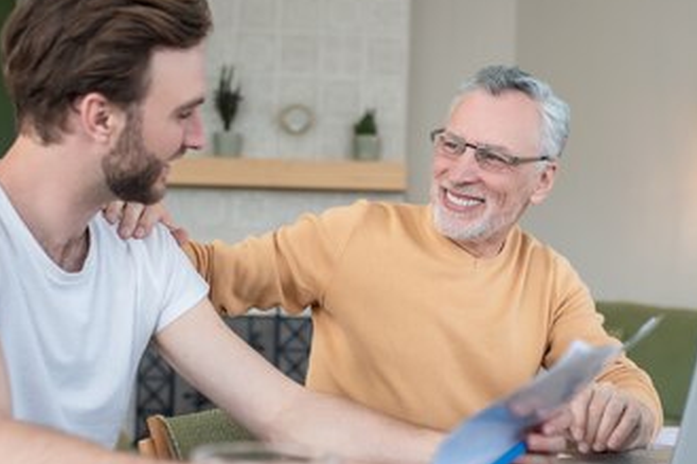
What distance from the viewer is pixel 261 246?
2.25 m

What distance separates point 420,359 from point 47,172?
81cm

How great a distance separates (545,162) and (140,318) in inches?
37.3

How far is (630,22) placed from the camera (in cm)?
600

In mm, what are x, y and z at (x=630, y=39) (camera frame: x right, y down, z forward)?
(1331, -908, 5983)

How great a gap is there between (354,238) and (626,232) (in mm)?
3870

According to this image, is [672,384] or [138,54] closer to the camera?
[138,54]

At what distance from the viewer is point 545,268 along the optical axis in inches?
92.1

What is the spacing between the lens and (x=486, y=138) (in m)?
2.34

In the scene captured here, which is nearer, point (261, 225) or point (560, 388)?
point (560, 388)

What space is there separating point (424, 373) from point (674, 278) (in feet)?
12.2

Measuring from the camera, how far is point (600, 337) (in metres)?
2.19

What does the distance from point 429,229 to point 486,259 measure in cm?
12

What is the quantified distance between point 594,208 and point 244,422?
179 inches

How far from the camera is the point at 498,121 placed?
2.33 metres

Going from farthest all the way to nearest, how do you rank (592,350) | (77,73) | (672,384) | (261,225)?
(261,225) > (672,384) > (77,73) > (592,350)

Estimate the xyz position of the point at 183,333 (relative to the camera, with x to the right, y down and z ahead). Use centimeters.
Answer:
(-24, 15, 180)

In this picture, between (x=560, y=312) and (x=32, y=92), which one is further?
(x=560, y=312)

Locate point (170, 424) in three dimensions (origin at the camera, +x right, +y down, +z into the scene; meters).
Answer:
(-0.26, 0.29, 1.85)

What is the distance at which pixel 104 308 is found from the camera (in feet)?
5.66

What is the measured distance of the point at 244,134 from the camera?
6.02 metres

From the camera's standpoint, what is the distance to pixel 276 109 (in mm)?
6037

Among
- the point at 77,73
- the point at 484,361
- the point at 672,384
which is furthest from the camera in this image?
the point at 672,384
